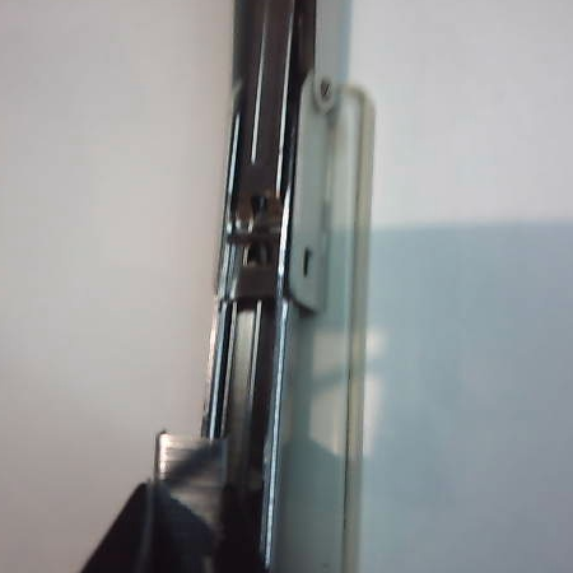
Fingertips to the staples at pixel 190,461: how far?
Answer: roughly 7 mm
